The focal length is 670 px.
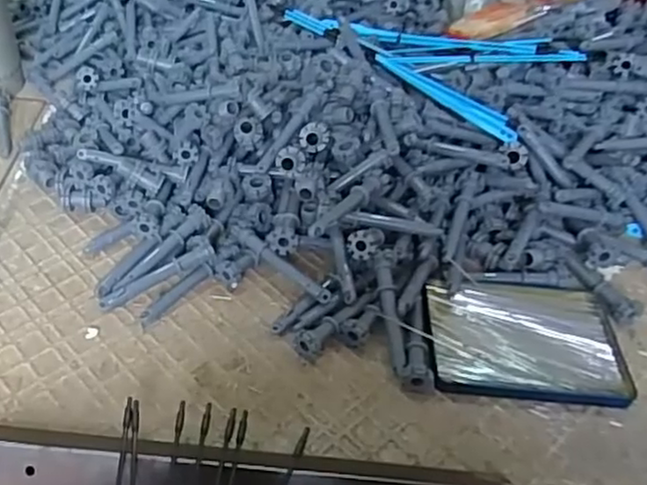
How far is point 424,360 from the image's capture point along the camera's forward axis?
466mm

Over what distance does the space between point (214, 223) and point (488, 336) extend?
0.725 feet

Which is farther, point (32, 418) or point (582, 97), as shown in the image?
point (582, 97)

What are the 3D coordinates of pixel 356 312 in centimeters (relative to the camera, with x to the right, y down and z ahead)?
(2.2, 5.1, 49.4)

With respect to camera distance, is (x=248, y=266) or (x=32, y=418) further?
(x=248, y=266)

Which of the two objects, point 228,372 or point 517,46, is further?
point 517,46

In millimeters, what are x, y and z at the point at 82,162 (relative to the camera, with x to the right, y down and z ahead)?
(-204, -68, 540)

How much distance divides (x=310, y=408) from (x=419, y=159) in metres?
0.242

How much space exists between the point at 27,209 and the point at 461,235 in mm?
364

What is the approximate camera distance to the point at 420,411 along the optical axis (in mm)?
452

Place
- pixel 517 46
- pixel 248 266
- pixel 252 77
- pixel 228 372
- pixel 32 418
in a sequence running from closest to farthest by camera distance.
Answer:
pixel 32 418 → pixel 228 372 → pixel 248 266 → pixel 252 77 → pixel 517 46

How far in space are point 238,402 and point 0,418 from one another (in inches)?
6.16

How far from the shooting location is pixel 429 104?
0.617 metres

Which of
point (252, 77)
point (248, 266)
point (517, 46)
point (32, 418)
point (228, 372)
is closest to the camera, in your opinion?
point (32, 418)

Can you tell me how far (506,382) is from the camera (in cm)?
48.0

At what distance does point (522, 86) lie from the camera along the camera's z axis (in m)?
0.647

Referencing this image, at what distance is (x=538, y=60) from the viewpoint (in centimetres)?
64.5

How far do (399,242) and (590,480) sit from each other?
0.198 metres

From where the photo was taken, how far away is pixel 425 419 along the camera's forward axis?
44.9 cm

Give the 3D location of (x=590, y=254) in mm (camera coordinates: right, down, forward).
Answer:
(200, 9, 549)

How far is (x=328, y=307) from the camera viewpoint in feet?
1.619

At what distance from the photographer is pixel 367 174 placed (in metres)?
0.544

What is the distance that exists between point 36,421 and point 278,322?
18.0 cm
